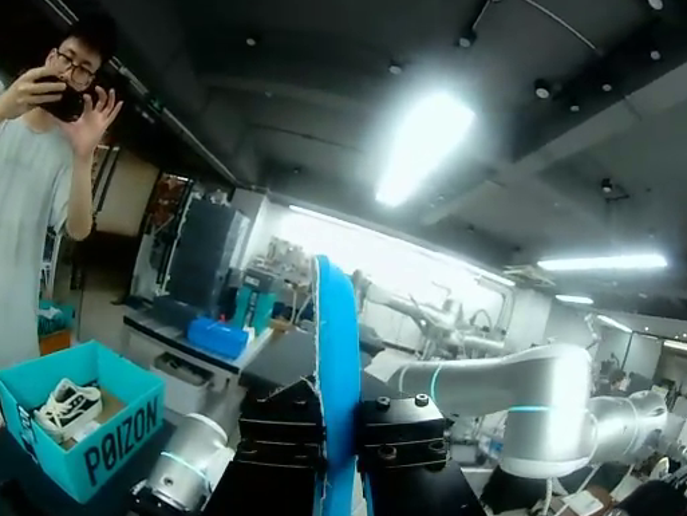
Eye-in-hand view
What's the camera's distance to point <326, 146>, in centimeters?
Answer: 355.7 centimeters
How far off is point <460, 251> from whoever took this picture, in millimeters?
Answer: 4615 millimeters
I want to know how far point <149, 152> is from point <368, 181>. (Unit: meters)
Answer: 3.503 meters
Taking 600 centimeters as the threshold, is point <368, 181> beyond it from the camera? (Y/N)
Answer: N
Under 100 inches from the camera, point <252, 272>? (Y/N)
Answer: Y
